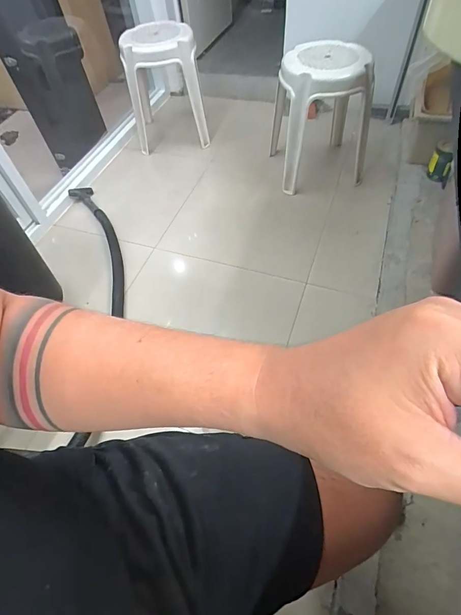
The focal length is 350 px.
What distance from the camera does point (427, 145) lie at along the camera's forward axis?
55.13 inches

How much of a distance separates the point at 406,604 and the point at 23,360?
0.906 meters

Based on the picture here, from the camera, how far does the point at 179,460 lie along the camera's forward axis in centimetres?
37.0

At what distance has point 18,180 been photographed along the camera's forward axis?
1.364 metres

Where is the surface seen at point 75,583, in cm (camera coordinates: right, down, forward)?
(-10.6, 18.8, 24.2)

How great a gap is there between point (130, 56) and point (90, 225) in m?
0.717

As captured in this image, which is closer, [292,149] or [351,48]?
[351,48]

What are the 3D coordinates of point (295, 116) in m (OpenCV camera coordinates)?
(0.249, -0.729, 1.351)

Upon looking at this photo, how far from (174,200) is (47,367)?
52.63 inches

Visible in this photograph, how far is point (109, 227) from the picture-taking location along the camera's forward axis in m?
1.487

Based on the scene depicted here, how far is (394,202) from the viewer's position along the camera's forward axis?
139.9 centimetres

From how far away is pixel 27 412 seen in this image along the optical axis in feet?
0.844

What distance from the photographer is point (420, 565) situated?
754mm

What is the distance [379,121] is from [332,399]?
6.357 ft

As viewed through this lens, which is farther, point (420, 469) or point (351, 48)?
point (351, 48)

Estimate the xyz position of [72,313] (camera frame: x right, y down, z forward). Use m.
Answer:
(-0.119, 0.004, 0.267)

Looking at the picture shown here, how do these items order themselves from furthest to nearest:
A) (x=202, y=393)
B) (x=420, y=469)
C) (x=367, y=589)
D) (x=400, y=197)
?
(x=400, y=197) → (x=367, y=589) → (x=202, y=393) → (x=420, y=469)

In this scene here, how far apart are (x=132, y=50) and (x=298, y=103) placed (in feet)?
2.347

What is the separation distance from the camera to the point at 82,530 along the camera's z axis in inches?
11.11

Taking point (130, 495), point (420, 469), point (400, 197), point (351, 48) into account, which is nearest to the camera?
point (420, 469)

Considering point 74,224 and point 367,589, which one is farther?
point 74,224

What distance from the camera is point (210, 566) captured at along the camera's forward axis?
32.1 centimetres
